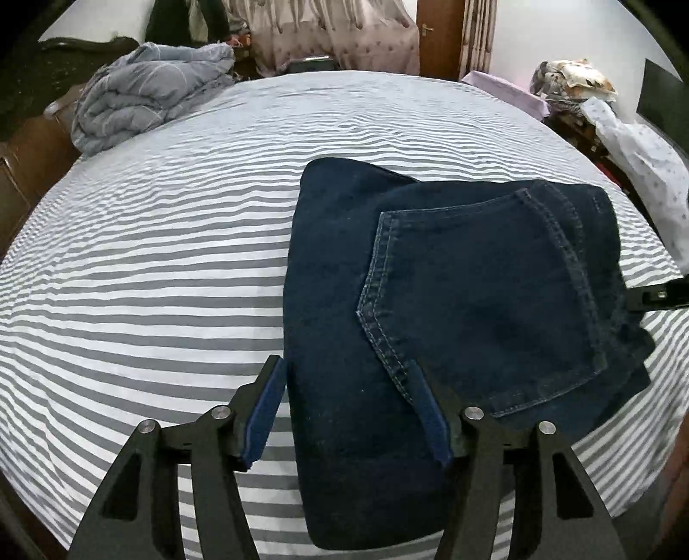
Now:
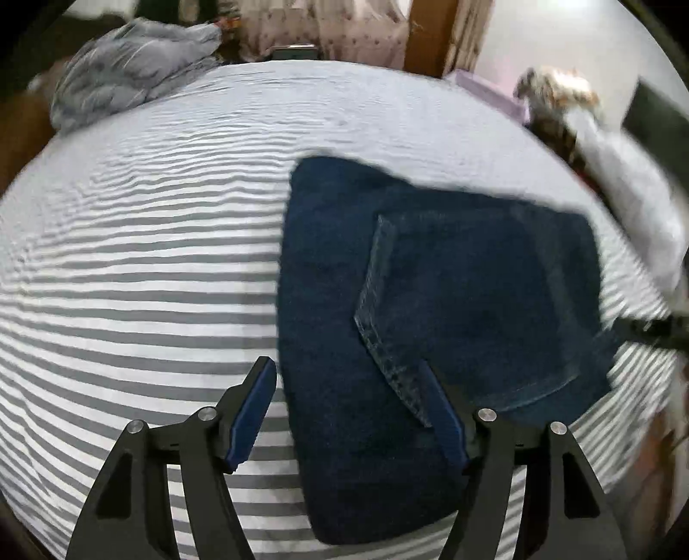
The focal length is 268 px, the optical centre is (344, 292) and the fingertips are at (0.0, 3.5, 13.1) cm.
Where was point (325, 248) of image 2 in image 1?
[330, 247]
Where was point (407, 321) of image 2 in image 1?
[411, 315]
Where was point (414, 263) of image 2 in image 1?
[418, 256]
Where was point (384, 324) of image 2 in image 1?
[388, 319]
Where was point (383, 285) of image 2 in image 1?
[386, 280]
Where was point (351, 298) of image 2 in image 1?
[355, 295]
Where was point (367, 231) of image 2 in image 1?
[369, 227]
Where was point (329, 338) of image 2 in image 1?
[334, 336]
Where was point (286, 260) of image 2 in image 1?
[293, 262]
